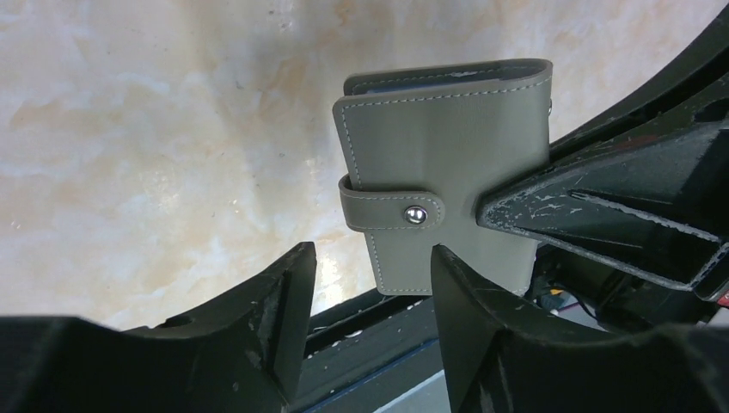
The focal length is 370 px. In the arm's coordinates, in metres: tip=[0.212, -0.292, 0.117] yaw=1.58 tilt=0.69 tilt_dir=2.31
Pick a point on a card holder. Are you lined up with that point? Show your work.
Card holder: pixel (444, 126)
Where the gripper would land if it went straight down: (282, 177)
Offset right in the image: about 0.024 m
Offset up in the image: about 0.050 m
Image right, in the arm's axes = (cos(yaw), sin(yaw)) = (cos(1.58), sin(1.58)) = (-0.009, 1.000)
Image up, in the arm's axes = (-sin(yaw), cos(yaw)) = (-1.000, -0.009)
Move = offset right * image right + offset up * image up = 0.024 * (-0.009, 1.000) + 0.050 * (-1.000, -0.009) = (-0.050, 0.024) m
Goal = tip + move = (0.212, -0.292) + (-0.050, 0.024) = (0.162, -0.268) m
Distance to move = sqrt((-0.050)^2 + 0.024^2) = 0.055 m
Lined up (within 0.02 m)? 0.055 >= 0.02, so no
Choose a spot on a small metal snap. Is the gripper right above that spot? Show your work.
Small metal snap: pixel (416, 214)
Where the gripper would land if it went straight down: (282, 177)
Offset right in the image: about 0.020 m
Offset up in the image: about 0.013 m (measured parallel to the ground, though from here the point appears below the landing spot)
Image right, in the arm's axes = (cos(yaw), sin(yaw)) = (cos(1.58), sin(1.58)) = (-0.009, 1.000)
Image up, in the arm's axes = (-sin(yaw), cos(yaw)) = (-1.000, -0.009)
Move = offset right * image right + offset up * image up = 0.020 * (-0.009, 1.000) + 0.013 * (-1.000, -0.009) = (-0.013, 0.020) m
Goal = tip + move = (0.212, -0.292) + (-0.013, 0.020) = (0.199, -0.272) m
Distance to move = sqrt((-0.013)^2 + 0.020^2) = 0.024 m
Lined up (within 0.02 m)? 0.024 >= 0.02, so no
